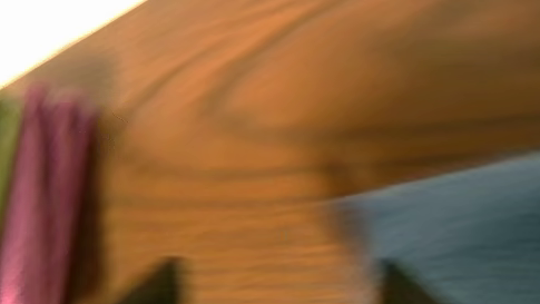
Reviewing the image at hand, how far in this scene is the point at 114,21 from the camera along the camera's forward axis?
0.863 feet

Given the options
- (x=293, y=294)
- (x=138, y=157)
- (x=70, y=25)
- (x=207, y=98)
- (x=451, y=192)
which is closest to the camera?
(x=451, y=192)

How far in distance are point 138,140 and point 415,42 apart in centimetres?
16.3

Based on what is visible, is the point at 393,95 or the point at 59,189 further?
the point at 59,189

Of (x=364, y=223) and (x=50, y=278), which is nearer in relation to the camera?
(x=364, y=223)

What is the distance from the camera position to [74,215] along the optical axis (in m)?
0.220

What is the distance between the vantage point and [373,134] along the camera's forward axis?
145mm

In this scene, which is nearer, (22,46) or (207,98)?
(207,98)

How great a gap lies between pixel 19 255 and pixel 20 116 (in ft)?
0.253

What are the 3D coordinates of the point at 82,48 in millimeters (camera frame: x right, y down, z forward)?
(-143, -80, 277)

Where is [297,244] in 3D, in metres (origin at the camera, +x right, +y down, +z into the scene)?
(0.012, 0.039, 0.153)

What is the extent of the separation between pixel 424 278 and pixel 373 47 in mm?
94

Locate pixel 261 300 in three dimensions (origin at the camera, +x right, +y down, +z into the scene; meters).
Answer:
(-0.004, 0.064, 0.157)

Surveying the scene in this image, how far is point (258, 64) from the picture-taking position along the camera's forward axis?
18.4 cm

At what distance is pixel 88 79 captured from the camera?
26.4 centimetres

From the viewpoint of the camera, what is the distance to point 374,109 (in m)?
0.147

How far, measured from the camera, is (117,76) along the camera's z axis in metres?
0.246

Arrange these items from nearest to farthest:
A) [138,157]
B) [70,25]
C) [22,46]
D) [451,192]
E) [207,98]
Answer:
[451,192] < [207,98] < [138,157] < [70,25] < [22,46]

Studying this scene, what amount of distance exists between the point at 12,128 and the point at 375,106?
19.2 centimetres

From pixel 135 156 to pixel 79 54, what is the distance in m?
0.118

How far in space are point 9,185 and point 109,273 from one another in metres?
0.072

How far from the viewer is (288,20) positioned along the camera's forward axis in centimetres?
17.9

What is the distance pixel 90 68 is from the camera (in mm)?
266
